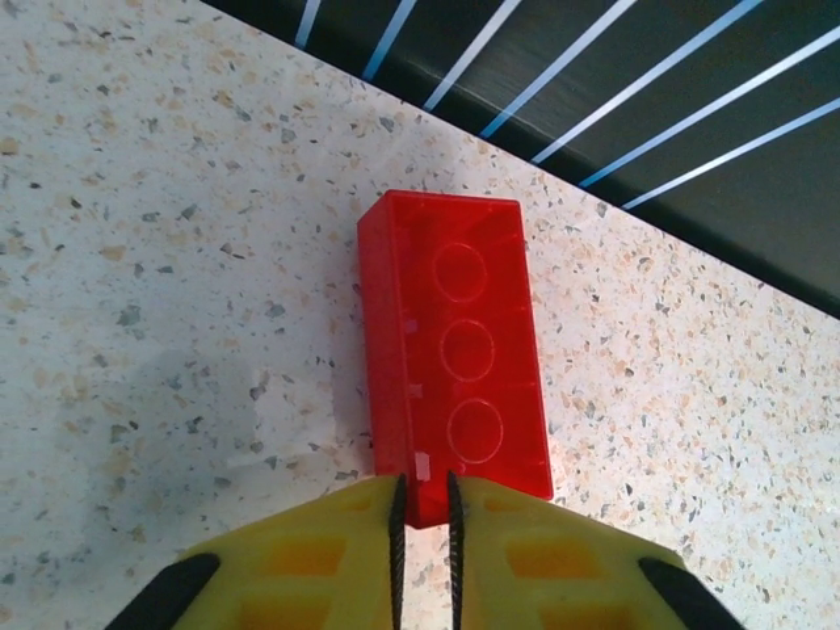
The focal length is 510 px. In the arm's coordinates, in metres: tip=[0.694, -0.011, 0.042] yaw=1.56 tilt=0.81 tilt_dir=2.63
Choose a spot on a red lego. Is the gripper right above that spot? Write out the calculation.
Red lego: at (453, 356)
Going straight down, the gripper lands at: (380, 488)
Error right in the image ≈ 0.013 m
Error up in the image ≈ 0.029 m
Image right, in the arm's axes = (cos(yaw), sin(yaw)) = (cos(1.56), sin(1.56)) = (0.011, 1.000)
Image up, in the arm's axes = (-sin(yaw), cos(yaw)) = (-1.000, 0.011)
Move = error right × image right + error up × image up = 0.013 × (0.011, 1.000) + 0.029 × (-1.000, 0.011) = (-0.029, 0.013) m
Target = tip + move = (0.694, -0.011) + (-0.029, 0.013) = (0.665, 0.002) m
Length of the move = √((-0.029)² + 0.013²) = 0.032 m
Lined up (within 0.02 m)? 0.032 ≥ 0.02, so no
